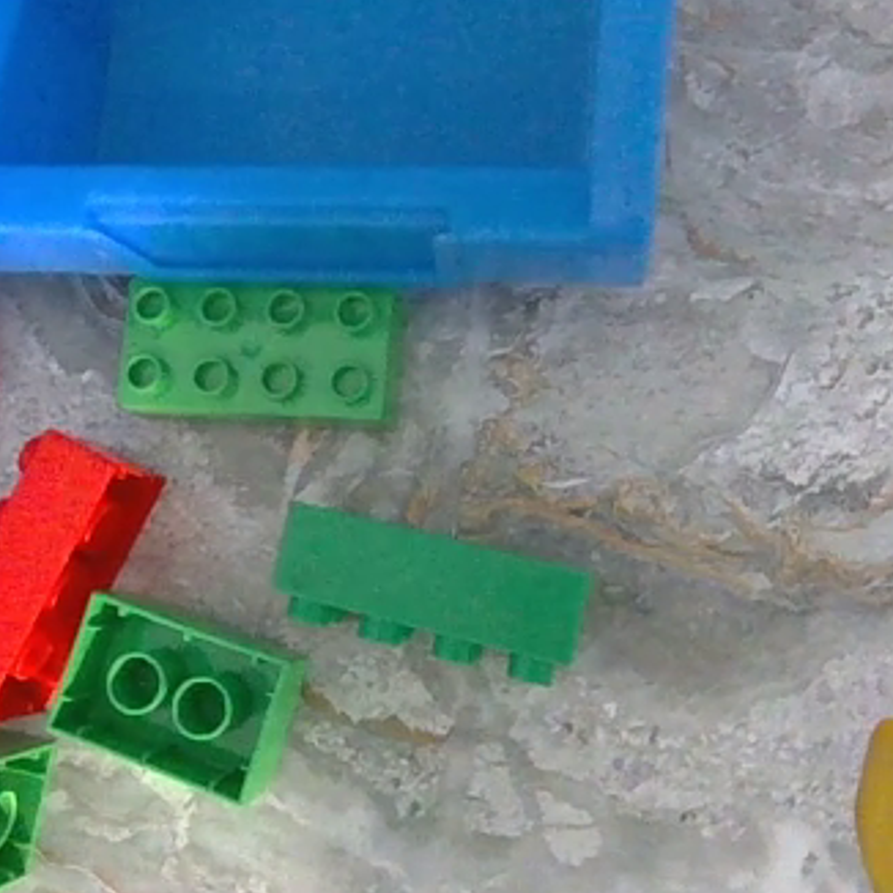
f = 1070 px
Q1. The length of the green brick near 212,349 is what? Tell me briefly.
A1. Somewhere around 6.4 cm.

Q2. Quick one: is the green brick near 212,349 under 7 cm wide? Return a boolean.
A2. true

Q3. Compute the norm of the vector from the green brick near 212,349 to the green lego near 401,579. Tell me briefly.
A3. Best guess: 7.0 cm.

